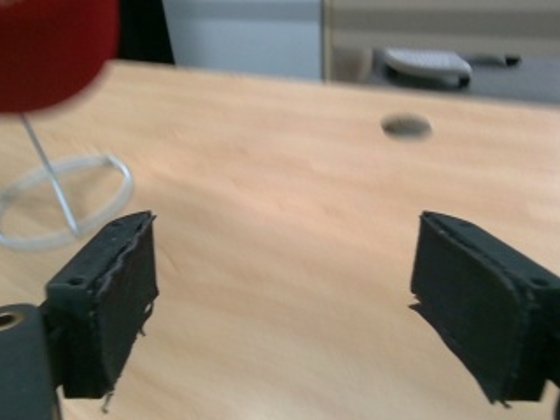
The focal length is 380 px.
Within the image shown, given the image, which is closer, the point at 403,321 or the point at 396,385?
the point at 396,385

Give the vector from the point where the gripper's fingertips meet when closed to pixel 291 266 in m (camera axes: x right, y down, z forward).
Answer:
(0.007, 0.034, 0.161)

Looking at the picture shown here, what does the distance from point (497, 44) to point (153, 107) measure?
44.82 inches

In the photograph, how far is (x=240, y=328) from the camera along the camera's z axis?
0.781 feet

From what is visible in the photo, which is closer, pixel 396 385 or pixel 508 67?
pixel 396 385

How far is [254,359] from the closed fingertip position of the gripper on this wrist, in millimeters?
137

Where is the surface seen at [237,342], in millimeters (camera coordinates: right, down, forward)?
(-27, 81, 231)

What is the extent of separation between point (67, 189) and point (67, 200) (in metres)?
0.021

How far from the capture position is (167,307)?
25.4 centimetres

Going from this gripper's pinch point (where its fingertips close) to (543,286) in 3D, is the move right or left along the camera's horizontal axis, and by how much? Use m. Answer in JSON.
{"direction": "right", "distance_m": 0.044}

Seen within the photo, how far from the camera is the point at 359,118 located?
43.4 cm

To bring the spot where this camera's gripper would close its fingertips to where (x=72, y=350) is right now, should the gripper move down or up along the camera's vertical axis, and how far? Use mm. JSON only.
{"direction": "down", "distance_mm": 18}

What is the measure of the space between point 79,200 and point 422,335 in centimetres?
31.8

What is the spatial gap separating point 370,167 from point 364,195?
4.2 centimetres

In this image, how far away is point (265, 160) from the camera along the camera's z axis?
1.264 feet

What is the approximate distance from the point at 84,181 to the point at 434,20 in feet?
4.052

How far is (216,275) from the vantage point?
10.75 inches

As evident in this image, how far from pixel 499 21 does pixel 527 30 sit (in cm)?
7.9

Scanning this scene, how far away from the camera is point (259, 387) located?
0.685 ft

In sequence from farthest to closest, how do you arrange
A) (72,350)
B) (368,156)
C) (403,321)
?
(368,156)
(403,321)
(72,350)

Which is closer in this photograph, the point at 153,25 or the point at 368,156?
the point at 368,156

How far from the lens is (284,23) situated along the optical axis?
1397 mm

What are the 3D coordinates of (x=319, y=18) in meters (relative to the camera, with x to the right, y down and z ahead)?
(0.136, -0.672, 1.342)

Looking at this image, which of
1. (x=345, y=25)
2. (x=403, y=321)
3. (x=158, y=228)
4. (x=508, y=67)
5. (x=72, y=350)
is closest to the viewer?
(x=72, y=350)

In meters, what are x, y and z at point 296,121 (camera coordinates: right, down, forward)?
(0.018, -0.102, 0.442)

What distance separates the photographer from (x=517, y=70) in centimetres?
182.1

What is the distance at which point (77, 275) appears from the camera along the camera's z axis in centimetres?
6.5
